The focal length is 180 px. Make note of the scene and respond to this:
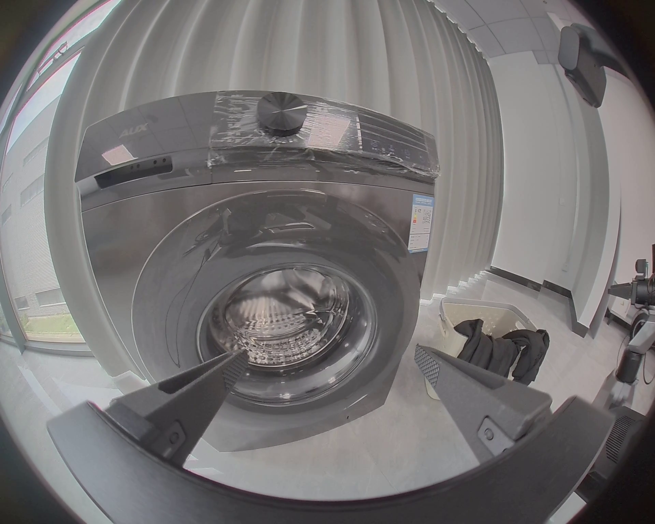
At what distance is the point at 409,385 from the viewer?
2.008ft

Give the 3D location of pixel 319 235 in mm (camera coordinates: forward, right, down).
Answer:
(213, -9, -32)

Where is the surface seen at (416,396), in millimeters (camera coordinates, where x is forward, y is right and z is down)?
(558, 358, 541)

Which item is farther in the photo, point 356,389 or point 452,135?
point 452,135

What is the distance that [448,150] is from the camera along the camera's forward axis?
0.89 m

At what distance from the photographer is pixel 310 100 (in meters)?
0.18

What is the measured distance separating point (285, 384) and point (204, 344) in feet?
0.69

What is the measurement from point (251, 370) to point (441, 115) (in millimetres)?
1507

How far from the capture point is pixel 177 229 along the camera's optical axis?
14.7 centimetres

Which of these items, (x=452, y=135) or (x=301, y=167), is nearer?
(x=301, y=167)

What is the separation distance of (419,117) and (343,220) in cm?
96.7

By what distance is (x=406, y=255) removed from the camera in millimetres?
274

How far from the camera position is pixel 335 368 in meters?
0.35

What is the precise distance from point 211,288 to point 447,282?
1.56 metres

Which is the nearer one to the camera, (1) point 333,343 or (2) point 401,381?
(1) point 333,343

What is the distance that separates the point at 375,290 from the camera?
0.926 feet

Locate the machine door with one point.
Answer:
(287,328)

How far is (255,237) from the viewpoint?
0.18 m
